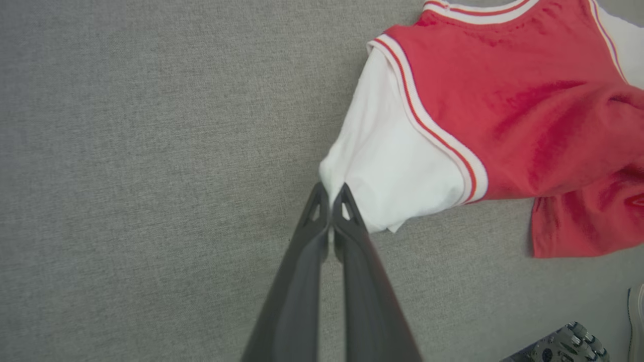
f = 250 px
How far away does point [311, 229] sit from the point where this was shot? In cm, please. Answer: 7.8 centimeters.
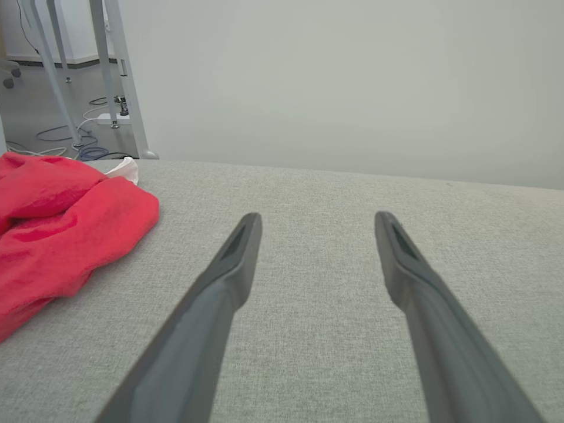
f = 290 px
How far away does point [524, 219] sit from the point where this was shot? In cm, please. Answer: 35.6 centimeters.
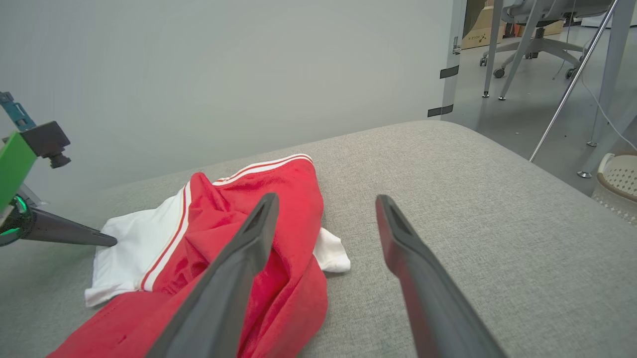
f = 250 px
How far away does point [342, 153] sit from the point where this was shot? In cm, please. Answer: 37.0 centimeters.
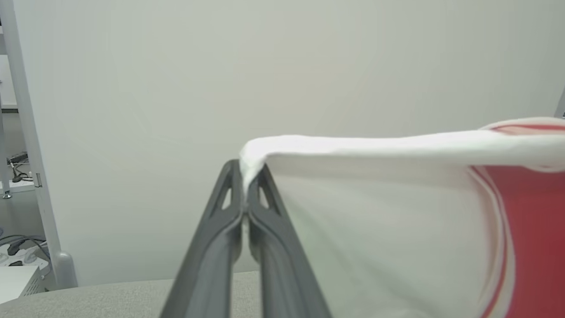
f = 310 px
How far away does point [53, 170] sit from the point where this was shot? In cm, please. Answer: 59.6 centimeters.
